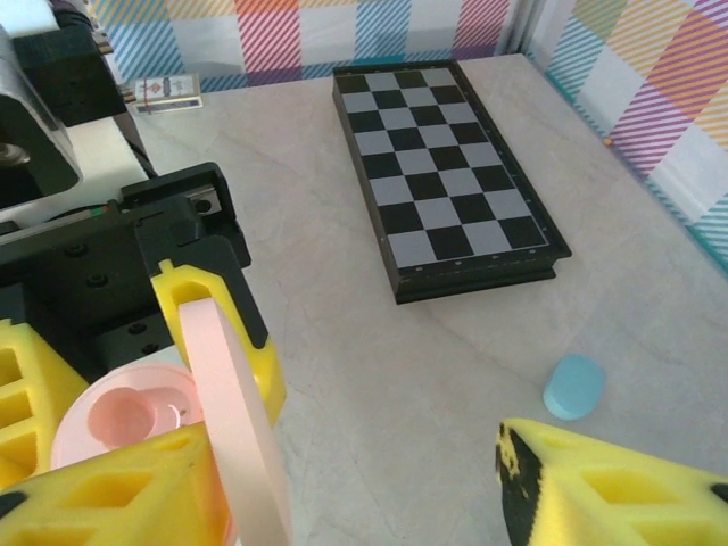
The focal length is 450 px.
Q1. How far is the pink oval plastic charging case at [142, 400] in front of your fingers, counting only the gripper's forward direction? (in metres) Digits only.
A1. 0.013

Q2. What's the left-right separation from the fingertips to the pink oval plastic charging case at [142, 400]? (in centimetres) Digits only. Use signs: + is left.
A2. +5.3

